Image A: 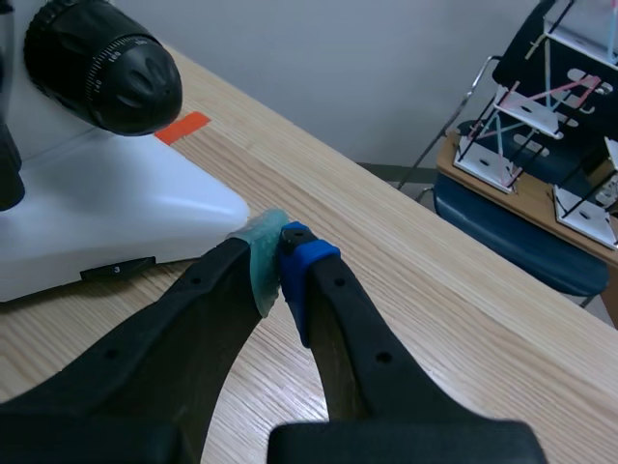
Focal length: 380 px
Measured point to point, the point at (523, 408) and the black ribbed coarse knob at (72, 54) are 13.8 inches apart.
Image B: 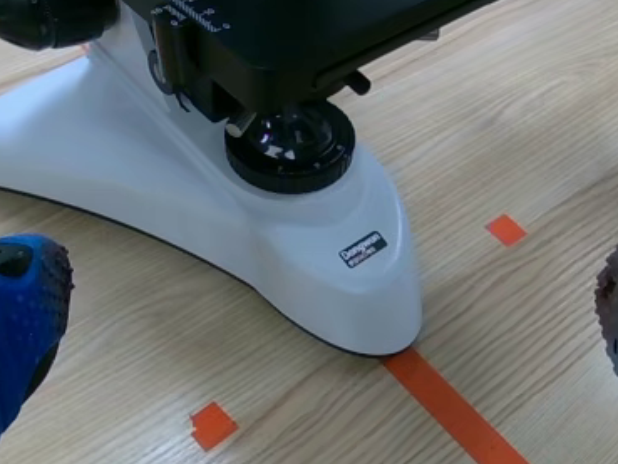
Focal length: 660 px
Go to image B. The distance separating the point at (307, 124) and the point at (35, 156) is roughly 6.2 inches.
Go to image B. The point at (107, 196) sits 14.0 inches from the camera.
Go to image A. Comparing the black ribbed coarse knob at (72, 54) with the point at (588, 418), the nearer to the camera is the black ribbed coarse knob at (72, 54).
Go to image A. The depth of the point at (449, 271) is 13.4 inches.
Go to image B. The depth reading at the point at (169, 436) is 12.0 inches.
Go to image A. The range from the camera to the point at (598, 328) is 13.8 inches.
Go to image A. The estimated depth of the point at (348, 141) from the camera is 50.7 inches.
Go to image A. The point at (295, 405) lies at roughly 9.2 inches from the camera.
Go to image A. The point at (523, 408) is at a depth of 10.8 inches.
